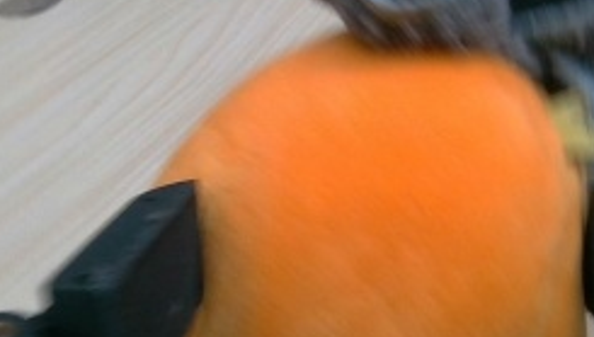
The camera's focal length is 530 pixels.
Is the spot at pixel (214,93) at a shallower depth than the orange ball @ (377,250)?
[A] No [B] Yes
A

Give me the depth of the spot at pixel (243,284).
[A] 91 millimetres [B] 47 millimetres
A

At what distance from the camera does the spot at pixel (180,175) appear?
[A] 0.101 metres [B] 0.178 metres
A

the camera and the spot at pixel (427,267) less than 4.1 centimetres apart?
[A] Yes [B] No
B

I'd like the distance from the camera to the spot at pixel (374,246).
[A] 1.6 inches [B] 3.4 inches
B

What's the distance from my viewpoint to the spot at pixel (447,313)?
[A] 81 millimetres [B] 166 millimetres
A

